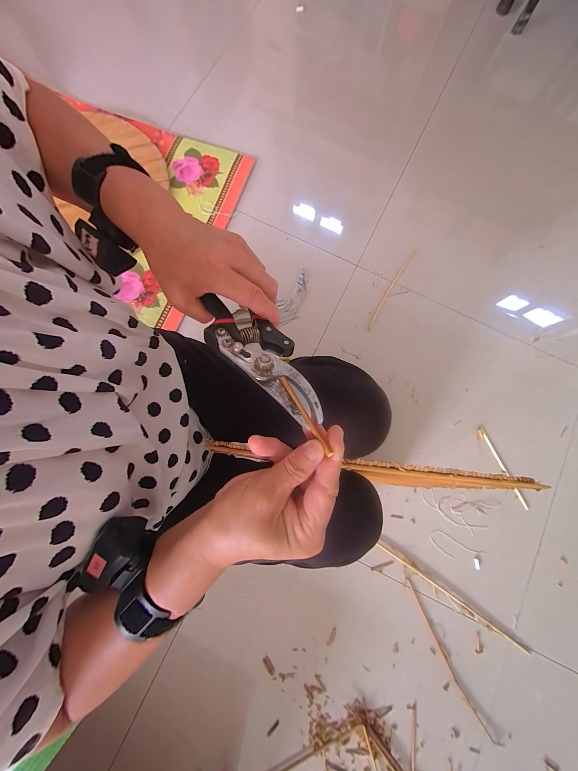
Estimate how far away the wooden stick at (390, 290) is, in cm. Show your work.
Edge pixels: (413, 251), (367, 328)
Real size ≈ 29.4 cm
Apparent size = √((413 - 367)² + (328 - 251)²) = 90 px
Focal length ≈ 250 px
Distance = focal length · real size / apparent size = 250 · 29.4 / 90 = 81.7 cm
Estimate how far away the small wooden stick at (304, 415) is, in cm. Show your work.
Edge pixels: (280, 377), (331, 456)
Real size ≈ 7.0 cm
Apparent size = √((331 - 280)² + (456 - 377)²) = 94 px
Distance = focal length · real size / apparent size = 250 · 7.0 / 94 = 18.6 cm
